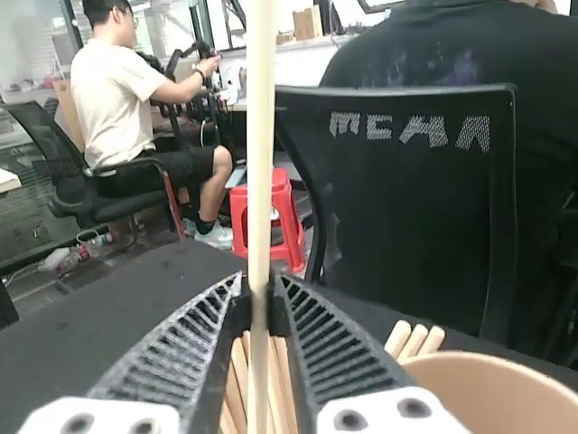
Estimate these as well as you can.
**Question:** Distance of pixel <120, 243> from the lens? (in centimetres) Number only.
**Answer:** 201.9

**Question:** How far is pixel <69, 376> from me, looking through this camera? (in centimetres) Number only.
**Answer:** 40.7

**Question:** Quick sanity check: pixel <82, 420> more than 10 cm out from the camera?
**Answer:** nope

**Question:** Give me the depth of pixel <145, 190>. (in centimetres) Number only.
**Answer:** 165.5

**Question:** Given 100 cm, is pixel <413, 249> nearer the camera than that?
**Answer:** yep

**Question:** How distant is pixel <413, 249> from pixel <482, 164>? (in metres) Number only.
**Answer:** 0.159

